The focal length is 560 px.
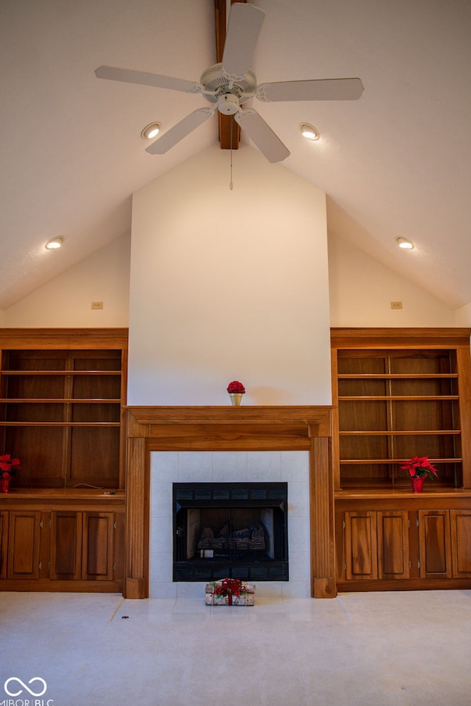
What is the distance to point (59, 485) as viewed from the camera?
18.2ft

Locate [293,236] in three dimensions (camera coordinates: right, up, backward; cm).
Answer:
(52, 106, -506)

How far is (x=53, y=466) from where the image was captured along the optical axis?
221 inches

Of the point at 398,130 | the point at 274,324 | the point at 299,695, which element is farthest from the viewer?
the point at 274,324

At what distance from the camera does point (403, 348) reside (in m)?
5.45

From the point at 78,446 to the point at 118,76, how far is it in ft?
13.1

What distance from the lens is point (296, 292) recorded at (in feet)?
16.4

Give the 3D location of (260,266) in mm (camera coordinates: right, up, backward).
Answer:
(224, 772, -5016)

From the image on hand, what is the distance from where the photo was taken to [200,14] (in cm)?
348

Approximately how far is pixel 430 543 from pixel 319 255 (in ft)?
8.91

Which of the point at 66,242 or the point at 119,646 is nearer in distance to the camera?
the point at 119,646

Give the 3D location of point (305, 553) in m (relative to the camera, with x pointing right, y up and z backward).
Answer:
(0.59, -1.68, -4.72)

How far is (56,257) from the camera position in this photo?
528cm

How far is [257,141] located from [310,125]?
1.27 m

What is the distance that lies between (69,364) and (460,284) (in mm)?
3871

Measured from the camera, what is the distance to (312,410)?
4761 mm

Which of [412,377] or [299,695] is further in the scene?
[412,377]

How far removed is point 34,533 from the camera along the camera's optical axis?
487 cm

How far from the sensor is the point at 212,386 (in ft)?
16.0

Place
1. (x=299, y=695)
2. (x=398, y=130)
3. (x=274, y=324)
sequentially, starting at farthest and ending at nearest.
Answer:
(x=274, y=324), (x=398, y=130), (x=299, y=695)

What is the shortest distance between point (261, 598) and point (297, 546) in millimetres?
512

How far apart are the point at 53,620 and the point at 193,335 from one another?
2.47 metres

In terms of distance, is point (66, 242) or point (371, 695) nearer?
point (371, 695)
